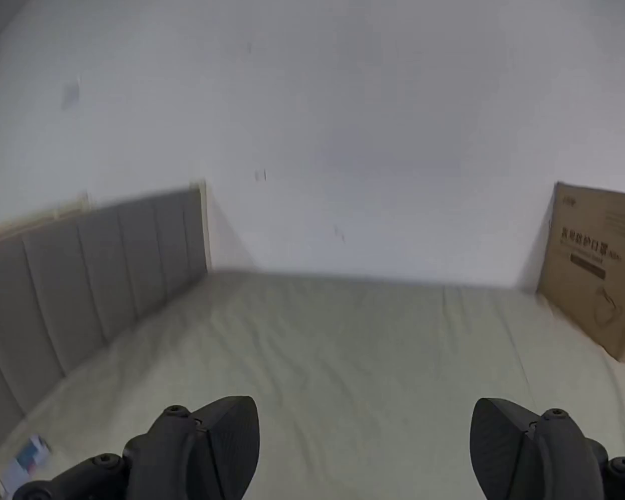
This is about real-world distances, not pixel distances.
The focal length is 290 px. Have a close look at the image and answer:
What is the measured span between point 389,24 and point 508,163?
0.74 meters

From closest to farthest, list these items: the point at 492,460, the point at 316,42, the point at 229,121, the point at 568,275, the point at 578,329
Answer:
the point at 492,460
the point at 578,329
the point at 568,275
the point at 316,42
the point at 229,121

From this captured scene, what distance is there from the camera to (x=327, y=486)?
315 millimetres

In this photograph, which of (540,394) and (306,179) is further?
(306,179)

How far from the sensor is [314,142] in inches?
42.40

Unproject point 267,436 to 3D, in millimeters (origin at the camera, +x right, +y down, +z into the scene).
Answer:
(-89, 310, 413)

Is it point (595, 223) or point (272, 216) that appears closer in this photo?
point (595, 223)

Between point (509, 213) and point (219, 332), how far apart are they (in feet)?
3.79

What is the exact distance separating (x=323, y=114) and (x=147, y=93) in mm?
905

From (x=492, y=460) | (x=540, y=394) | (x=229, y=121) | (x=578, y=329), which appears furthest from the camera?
(x=229, y=121)

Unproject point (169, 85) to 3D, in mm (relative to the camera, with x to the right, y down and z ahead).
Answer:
(-698, -769, 1117)

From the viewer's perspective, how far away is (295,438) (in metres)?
0.41

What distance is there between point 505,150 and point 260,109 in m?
1.00

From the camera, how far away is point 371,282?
110.6 centimetres

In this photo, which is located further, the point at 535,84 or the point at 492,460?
the point at 535,84

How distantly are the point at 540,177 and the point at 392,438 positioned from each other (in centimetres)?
115.7

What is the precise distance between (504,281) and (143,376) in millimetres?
1349

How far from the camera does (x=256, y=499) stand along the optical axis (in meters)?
0.29

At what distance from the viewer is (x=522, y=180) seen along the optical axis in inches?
36.74

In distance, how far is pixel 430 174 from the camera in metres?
1.02

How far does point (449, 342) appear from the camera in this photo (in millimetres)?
666

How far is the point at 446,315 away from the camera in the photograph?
2.655ft

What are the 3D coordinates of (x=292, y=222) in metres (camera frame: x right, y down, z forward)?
(-0.085, -0.114, 1.177)
